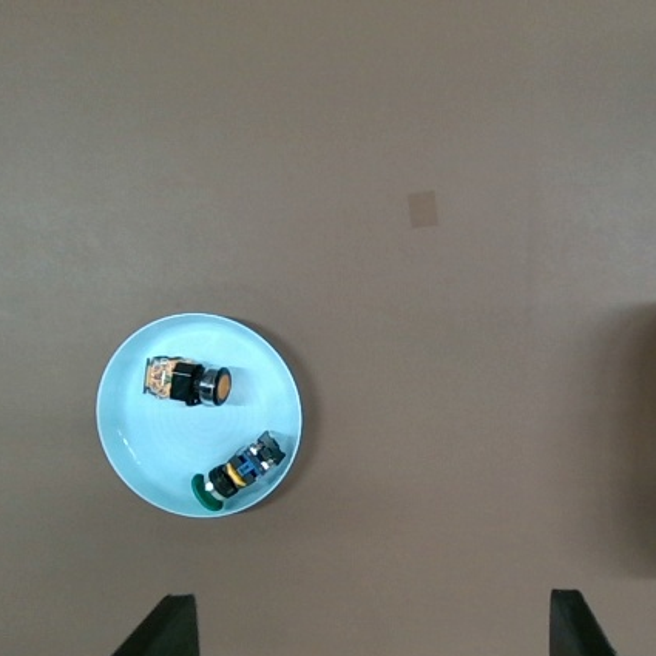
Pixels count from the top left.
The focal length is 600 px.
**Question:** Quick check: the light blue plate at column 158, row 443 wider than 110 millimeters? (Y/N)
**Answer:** Y

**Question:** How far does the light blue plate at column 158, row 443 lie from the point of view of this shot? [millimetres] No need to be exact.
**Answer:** roughly 552 millimeters

